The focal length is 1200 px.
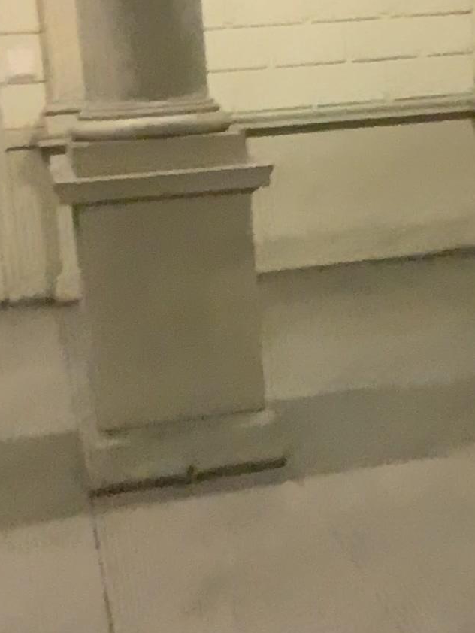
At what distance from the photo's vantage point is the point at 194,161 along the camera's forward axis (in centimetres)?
498

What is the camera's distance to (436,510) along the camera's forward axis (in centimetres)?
457

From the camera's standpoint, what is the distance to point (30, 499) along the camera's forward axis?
509 centimetres

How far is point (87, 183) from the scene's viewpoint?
4884mm

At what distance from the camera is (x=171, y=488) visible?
506 cm
